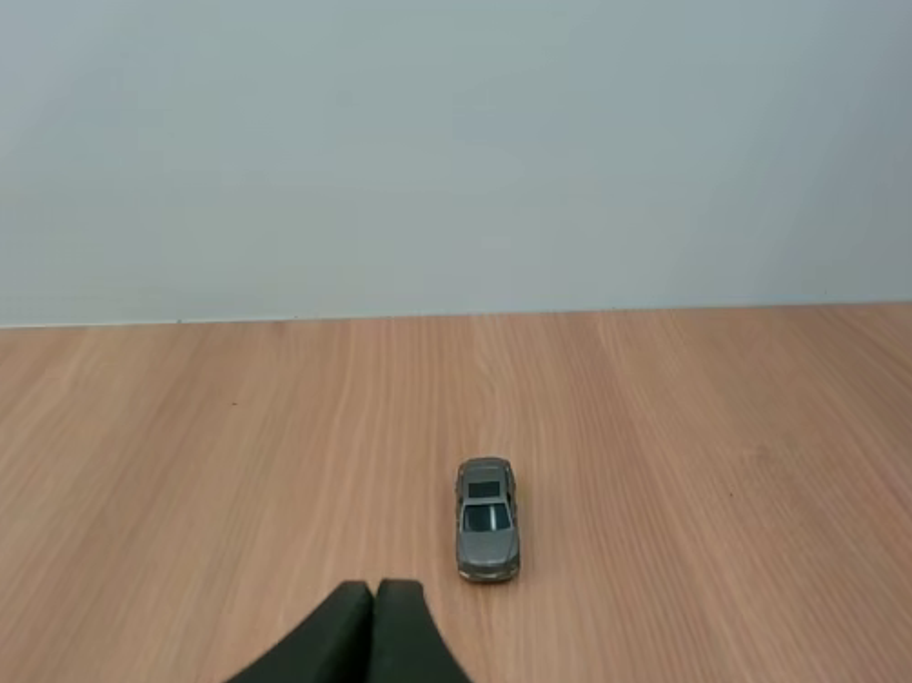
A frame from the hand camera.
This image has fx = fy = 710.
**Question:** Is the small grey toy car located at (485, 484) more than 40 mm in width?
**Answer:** nope

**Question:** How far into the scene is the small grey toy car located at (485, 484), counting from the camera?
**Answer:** The depth is 0.303 m.

